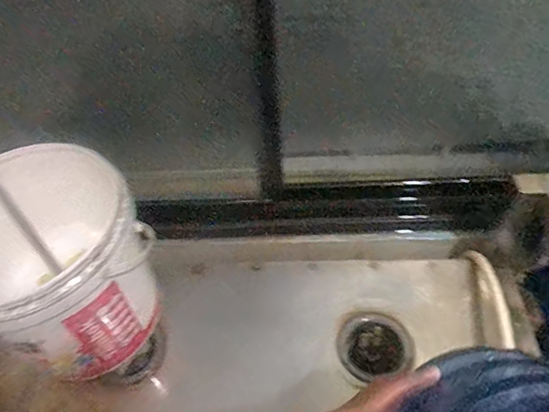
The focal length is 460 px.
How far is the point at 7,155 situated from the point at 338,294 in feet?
2.13

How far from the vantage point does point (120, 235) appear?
64.9cm

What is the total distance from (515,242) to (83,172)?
771mm

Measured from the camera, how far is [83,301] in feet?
2.07

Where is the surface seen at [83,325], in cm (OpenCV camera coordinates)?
(-28.3, 17.7, 67.3)

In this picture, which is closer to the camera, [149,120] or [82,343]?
[82,343]

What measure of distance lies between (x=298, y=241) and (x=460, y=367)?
0.51m

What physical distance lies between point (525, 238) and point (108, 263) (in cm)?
68.3

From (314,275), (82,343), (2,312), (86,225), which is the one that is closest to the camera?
(2,312)

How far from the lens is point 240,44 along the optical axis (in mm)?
793

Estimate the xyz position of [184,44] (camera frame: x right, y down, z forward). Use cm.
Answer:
(-14.9, -26.7, 76.1)

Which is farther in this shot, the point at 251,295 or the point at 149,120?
the point at 251,295

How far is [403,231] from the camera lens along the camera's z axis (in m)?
0.97

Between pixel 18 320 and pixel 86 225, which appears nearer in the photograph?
pixel 18 320

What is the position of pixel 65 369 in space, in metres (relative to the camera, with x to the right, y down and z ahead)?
(-0.341, 0.266, 0.738)

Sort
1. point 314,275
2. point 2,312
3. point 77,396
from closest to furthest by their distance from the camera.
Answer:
point 2,312 < point 77,396 < point 314,275

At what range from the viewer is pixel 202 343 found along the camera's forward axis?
0.92 m

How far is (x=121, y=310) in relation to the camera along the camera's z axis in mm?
717

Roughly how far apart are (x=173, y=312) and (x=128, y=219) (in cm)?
31.1

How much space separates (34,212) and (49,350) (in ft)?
0.84

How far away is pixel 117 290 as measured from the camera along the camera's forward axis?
684mm

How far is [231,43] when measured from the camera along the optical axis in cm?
78.5

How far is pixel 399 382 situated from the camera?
1.660 feet
